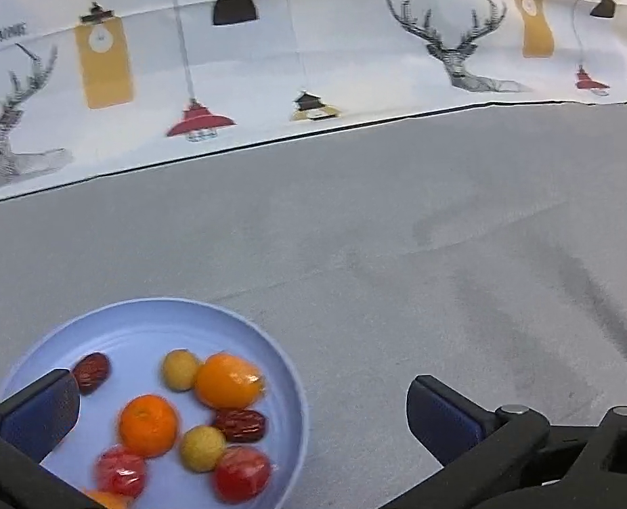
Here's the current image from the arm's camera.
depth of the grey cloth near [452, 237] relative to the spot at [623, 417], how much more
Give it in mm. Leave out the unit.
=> 354
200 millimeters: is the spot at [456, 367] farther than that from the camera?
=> yes
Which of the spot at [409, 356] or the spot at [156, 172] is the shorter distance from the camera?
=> spot at [409, 356]
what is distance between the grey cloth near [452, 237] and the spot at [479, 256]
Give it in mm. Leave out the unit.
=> 31
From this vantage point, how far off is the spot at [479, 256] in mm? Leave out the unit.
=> 418
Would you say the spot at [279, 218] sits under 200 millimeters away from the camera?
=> no
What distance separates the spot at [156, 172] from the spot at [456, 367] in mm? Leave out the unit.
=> 358
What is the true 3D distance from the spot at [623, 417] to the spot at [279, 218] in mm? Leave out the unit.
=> 389
